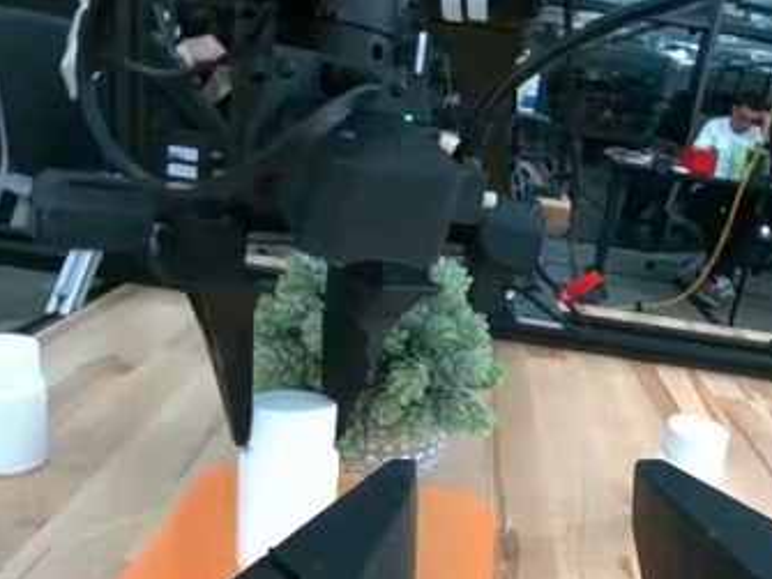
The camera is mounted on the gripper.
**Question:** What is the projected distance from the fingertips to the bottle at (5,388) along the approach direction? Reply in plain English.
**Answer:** Measured along the approach axis, the fingertips are short of the bottle at (5,388) by 27.0 cm.

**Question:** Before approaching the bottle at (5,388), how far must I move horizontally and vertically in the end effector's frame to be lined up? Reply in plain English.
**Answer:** Aligning the claw with the bottle at (5,388) in the tool frame takes 25.6 cm to the left and 9.0 cm down.

